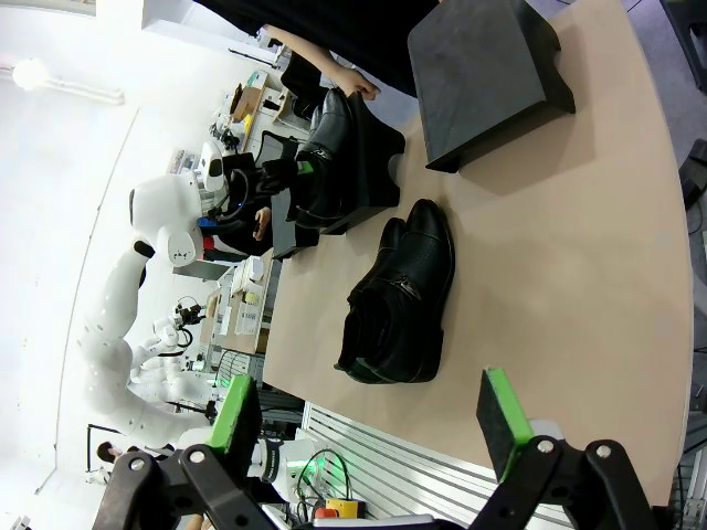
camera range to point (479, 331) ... 462 millimetres
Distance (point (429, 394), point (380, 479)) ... 385 millimetres
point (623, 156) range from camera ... 323 millimetres
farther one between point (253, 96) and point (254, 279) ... point (253, 96)
